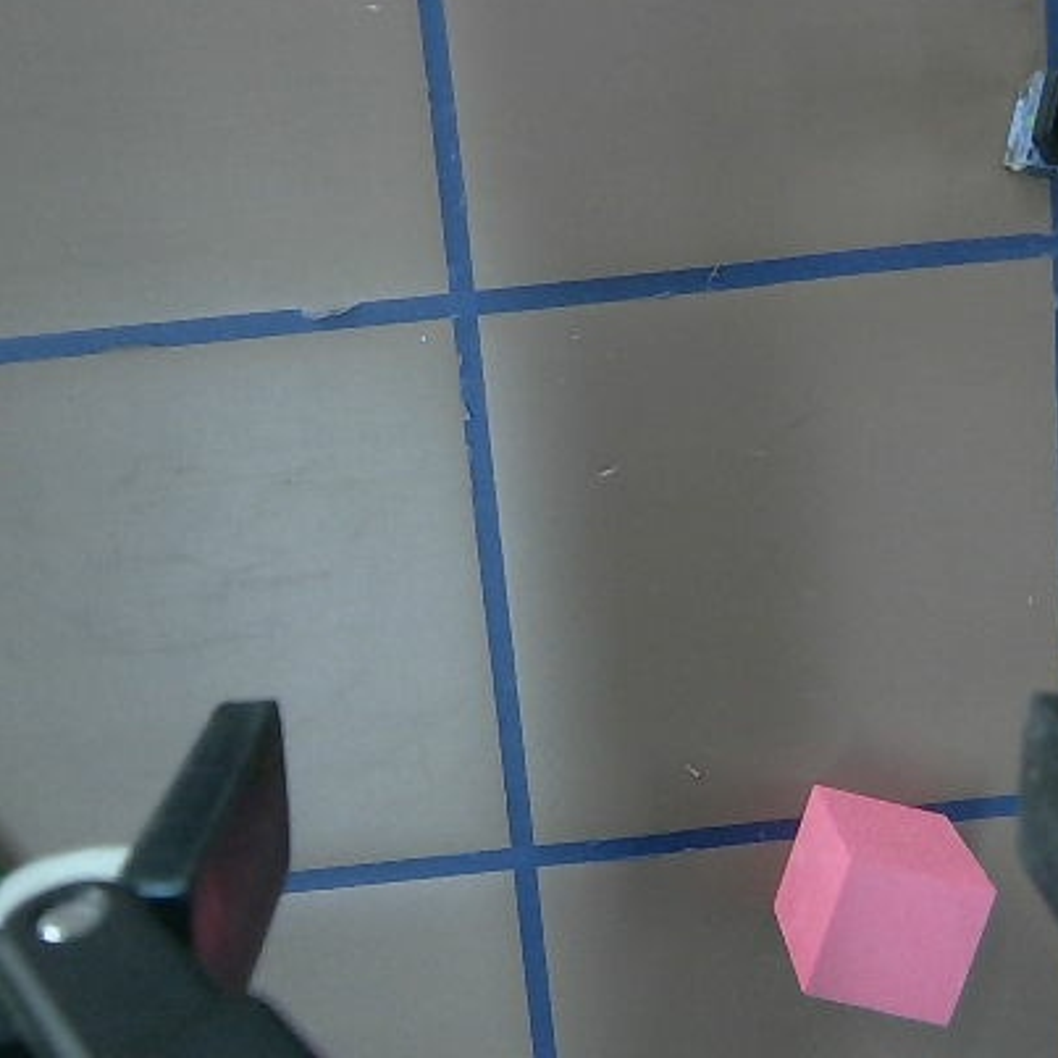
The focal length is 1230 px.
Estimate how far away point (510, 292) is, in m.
0.482
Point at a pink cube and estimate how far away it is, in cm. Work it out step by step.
Position in the image: (886, 899)
Edge pixels: (783, 881), (982, 931)
Span in pixels = √((982 − 783)² + (931 − 881)²) = 205 px
Physical span ≈ 7.9 cm
Distance from the camera = focal length × physical span ÷ span in pixels = 1230 × 7.9 ÷ 205 = 47.4 cm
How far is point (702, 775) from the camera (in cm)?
51.7
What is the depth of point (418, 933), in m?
0.526
